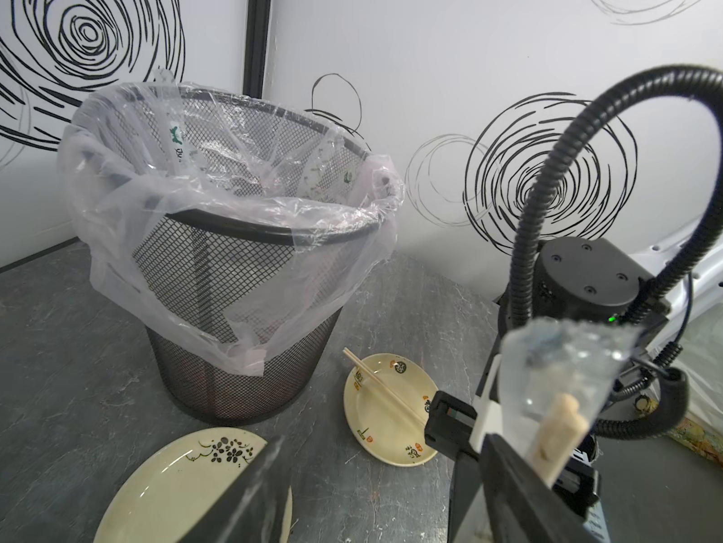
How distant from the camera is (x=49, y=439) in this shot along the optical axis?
0.309 m

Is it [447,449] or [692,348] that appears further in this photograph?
[692,348]

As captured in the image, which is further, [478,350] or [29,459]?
[478,350]

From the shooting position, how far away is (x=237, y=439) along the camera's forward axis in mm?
337

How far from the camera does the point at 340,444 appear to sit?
375mm

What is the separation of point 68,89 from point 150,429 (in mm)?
428

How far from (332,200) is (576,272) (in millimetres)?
252

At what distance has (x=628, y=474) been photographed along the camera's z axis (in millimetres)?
455

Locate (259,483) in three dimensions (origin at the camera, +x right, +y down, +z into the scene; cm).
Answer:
(-2.4, 4.7, 7.3)

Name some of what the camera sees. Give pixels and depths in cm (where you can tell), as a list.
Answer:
- small cream plate (377, 437): 38.6 cm
- black mesh bin (216, 389)

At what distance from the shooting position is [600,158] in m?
0.545

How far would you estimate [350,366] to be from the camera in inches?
18.11

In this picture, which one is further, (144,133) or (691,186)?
(691,186)

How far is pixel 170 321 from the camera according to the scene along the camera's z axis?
0.217 meters

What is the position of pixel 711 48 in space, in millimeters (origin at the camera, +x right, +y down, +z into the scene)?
(543, -325, 431)

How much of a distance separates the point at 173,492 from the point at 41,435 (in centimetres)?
13.5

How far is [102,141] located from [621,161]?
744 millimetres

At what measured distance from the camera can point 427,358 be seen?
20.20 inches
